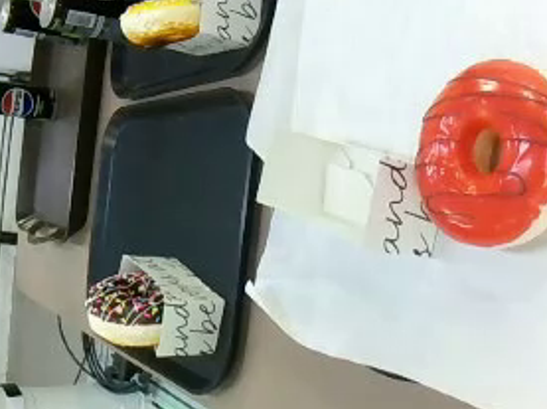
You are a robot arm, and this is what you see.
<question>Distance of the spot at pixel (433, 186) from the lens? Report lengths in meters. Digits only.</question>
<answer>0.360</answer>
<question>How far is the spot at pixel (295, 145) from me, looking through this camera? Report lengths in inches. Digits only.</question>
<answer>18.6</answer>
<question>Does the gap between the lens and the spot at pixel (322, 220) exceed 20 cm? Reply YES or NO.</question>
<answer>YES.</answer>
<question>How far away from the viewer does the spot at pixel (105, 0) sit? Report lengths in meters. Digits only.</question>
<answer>0.837</answer>
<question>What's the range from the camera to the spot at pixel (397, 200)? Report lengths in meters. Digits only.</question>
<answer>0.383</answer>
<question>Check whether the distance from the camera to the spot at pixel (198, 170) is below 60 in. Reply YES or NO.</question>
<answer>YES.</answer>
